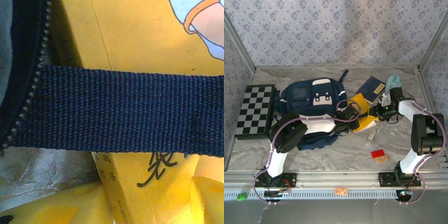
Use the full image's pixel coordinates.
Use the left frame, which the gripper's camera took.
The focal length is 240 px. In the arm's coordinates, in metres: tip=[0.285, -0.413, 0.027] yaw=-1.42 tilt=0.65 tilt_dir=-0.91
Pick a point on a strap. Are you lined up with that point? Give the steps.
Strap: pixel (180, 111)
Where the gripper would land if lowered straight down: (146, 189)
Error right in the picture: about 0.001 m
Error up in the picture: about 0.033 m
Picture right, in the arm's axes = (cos(yaw), sin(yaw)) = (cos(-1.42), sin(-1.42)) = (0.150, -0.989)
Picture up, in the arm's axes = (-sin(yaw), cos(yaw)) = (0.989, 0.150)
Move = error right * picture right + error up * picture up = 0.001 * (0.150, -0.989) + 0.033 * (0.989, 0.150) = (0.033, 0.004) m
Target = tip + move = (0.285, -0.413) + (0.033, 0.004) = (0.318, -0.409) m
Distance to move = sqrt(0.033^2 + 0.004^2) = 0.033 m
Lined up (within 0.02 m)? 0.033 >= 0.02, so no
